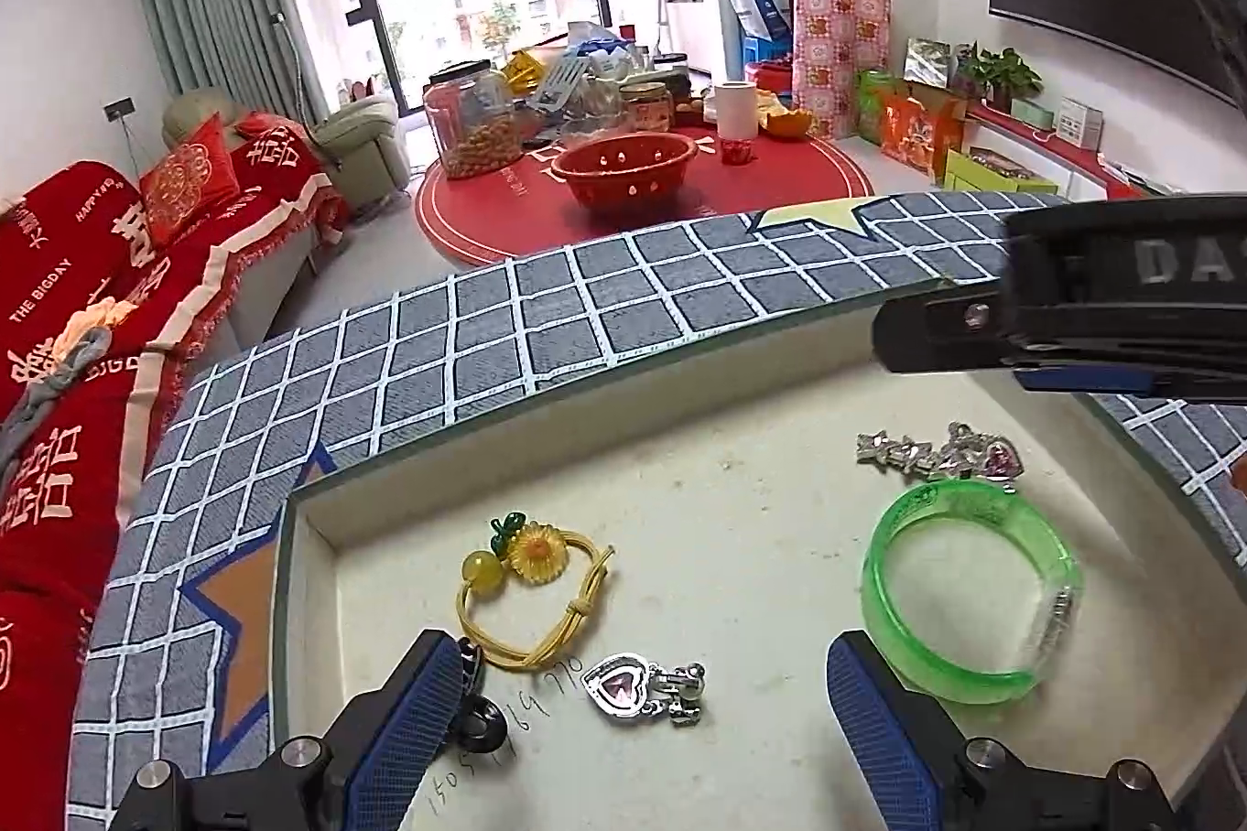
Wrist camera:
> How long does the heart pendant measure from end to end (cm)? Roughly is fine.
3
> How far is the heart pendant from where the picture was taken (cm)? Roughly is fine.
15
